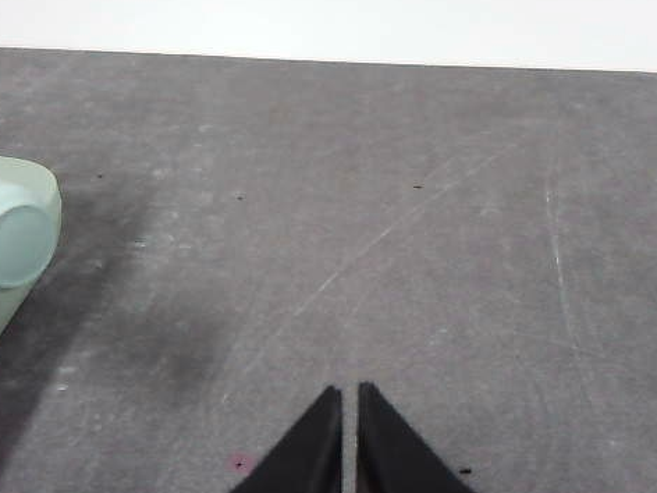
is the camera less than 20 centimeters away from the surface at <448, 212>
Write 1 for yes and 0 for no. -> 0
Looking at this photo, is the surface at <593, 464> or the surface at <614, 77> farther from where the picture was taken? -> surface at <614, 77>
Find the depth of the surface at <102, 291>. (in cm) A rough figure will do. -> 33
